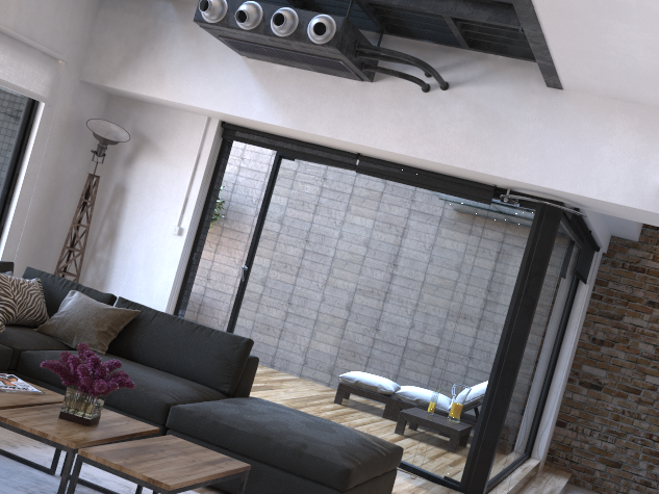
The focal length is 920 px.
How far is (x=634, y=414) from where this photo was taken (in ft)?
28.5

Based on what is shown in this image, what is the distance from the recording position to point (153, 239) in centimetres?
697

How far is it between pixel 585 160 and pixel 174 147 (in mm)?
3082

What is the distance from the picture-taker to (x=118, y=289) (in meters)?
7.03

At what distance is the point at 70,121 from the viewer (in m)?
6.90

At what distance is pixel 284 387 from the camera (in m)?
7.21

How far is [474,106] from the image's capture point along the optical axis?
19.2ft

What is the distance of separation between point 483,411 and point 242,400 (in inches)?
71.5

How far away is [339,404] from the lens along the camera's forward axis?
6.88 metres

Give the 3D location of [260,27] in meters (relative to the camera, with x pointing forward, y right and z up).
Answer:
(5.60, -0.41, 1.33)

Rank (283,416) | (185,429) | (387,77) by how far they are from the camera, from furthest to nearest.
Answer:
(387,77)
(283,416)
(185,429)

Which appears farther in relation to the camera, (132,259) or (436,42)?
(132,259)

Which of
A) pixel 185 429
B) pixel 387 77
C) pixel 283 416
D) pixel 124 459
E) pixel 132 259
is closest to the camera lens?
pixel 124 459

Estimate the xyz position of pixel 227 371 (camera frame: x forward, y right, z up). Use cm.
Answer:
(538, -59, -73)

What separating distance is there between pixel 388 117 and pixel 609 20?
2041 millimetres

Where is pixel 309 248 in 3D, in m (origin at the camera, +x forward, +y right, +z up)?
(7.30, -0.16, -0.01)

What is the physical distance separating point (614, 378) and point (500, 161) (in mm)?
3908

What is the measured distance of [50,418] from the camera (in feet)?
12.2

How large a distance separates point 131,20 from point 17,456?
3645 millimetres

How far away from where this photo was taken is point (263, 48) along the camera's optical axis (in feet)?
19.5

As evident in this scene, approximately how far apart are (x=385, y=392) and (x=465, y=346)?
72 cm

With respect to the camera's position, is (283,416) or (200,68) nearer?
(283,416)

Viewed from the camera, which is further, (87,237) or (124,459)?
(87,237)
